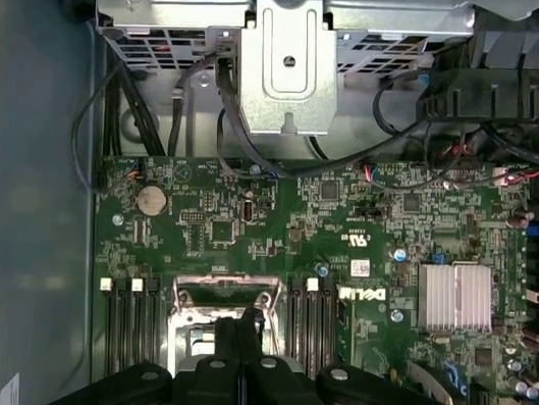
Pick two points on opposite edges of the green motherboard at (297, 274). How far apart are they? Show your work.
Real span ≈ 30.1 cm
Endpoints: (95, 265), (524, 286)
Apparent span = √((524 - 95)² + (286 - 265)²) = 430 px
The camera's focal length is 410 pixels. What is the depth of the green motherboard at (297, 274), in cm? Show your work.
Depth = focal length · real span / apparent span = 410 · 30.1 / 430 = 28.7 cm
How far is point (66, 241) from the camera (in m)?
0.236
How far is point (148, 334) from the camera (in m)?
0.277
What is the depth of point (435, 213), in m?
0.282
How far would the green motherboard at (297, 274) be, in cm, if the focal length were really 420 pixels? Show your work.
Depth = focal length · real span / apparent span = 420 · 30.1 / 430 = 29.4 cm
